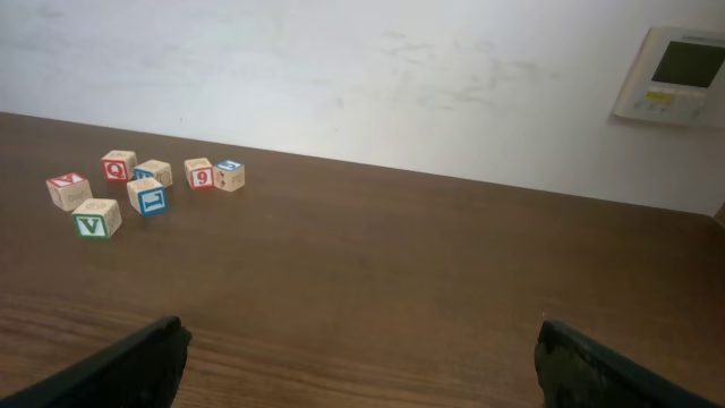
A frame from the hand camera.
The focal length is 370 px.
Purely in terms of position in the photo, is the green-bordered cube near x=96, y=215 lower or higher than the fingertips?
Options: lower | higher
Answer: higher
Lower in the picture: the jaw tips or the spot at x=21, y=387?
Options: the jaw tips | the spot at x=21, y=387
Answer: the spot at x=21, y=387
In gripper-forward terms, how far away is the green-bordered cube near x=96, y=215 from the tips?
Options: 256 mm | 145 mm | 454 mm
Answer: 256 mm
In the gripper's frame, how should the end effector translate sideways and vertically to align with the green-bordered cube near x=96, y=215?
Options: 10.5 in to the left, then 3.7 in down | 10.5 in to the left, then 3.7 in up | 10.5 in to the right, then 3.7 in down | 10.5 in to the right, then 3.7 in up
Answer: 10.5 in to the left, then 3.7 in down
